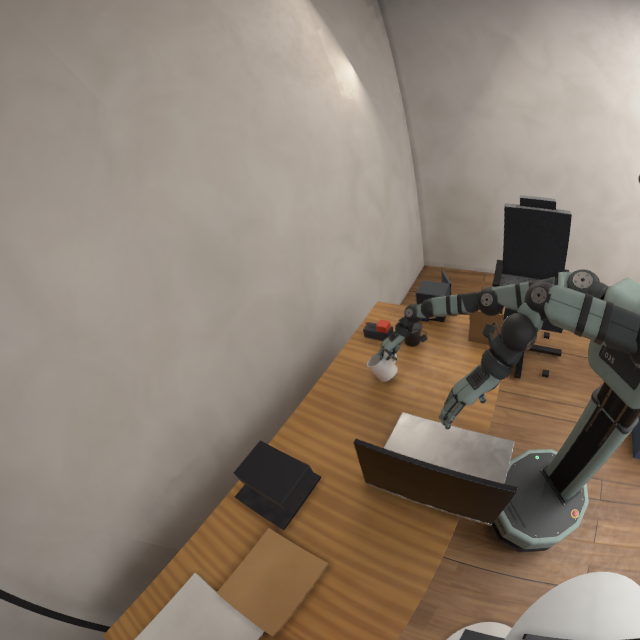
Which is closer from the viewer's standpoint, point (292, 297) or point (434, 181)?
point (292, 297)

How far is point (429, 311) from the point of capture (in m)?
1.003

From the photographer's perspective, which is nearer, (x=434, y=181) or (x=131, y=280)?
(x=131, y=280)

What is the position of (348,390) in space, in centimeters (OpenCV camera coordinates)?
(11.5, 28.4, 123.1)

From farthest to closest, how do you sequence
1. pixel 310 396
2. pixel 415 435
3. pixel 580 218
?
pixel 580 218 > pixel 310 396 > pixel 415 435

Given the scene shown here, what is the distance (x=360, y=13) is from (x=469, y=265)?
8.890ft

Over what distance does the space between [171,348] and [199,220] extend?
0.485m

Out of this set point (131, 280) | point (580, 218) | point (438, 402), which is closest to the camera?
point (131, 280)

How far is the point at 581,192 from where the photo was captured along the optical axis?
1948 millimetres

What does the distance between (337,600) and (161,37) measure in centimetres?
188.3

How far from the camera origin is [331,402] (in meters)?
1.201

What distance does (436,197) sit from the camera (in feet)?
9.391

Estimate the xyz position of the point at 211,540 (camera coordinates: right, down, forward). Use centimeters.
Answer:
(-35.6, 72.4, 80.4)

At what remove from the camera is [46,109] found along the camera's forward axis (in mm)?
497

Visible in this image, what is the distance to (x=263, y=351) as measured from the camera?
1.476m

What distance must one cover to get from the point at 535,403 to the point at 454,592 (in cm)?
129.2

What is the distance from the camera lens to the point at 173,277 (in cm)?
101.9

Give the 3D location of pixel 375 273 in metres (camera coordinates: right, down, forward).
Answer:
(0.429, -0.359, 2.367)

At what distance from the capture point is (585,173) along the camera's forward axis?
1827mm

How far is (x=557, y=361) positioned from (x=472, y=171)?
6.107 ft

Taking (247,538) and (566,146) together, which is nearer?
(247,538)

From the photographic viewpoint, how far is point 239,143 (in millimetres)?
1127

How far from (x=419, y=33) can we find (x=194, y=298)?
2929 millimetres
